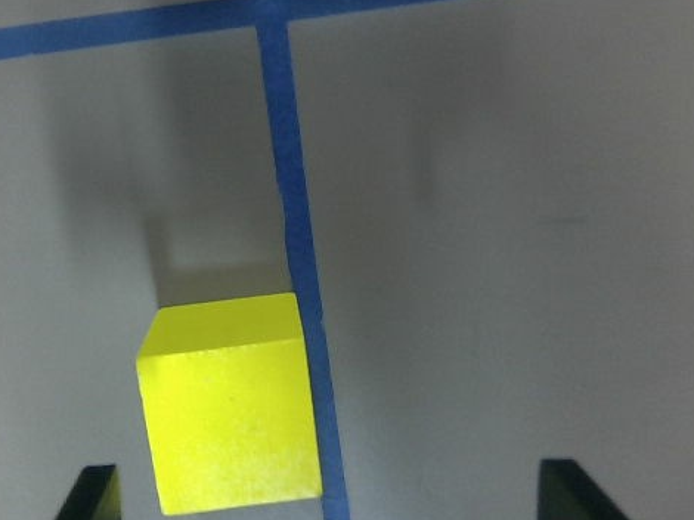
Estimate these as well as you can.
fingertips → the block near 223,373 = 4.9 cm
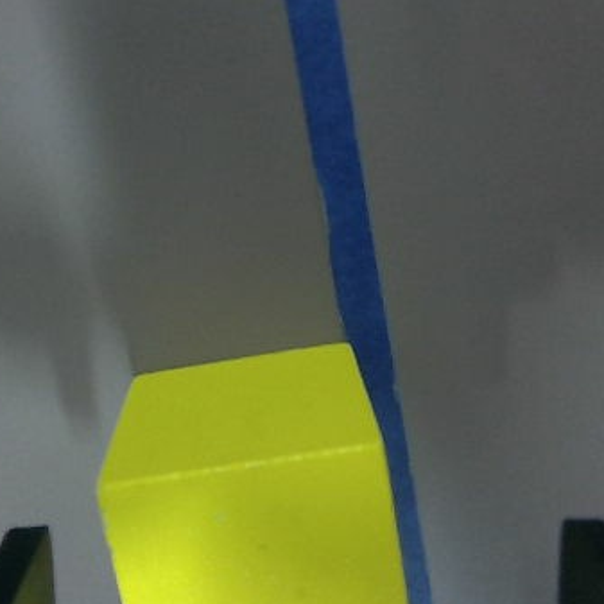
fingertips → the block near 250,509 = 2.5 cm
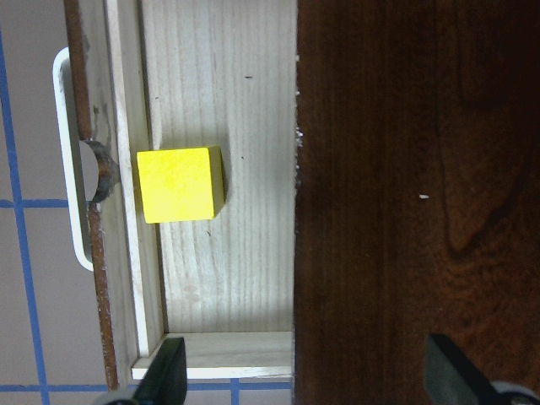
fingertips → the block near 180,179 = 15.0 cm
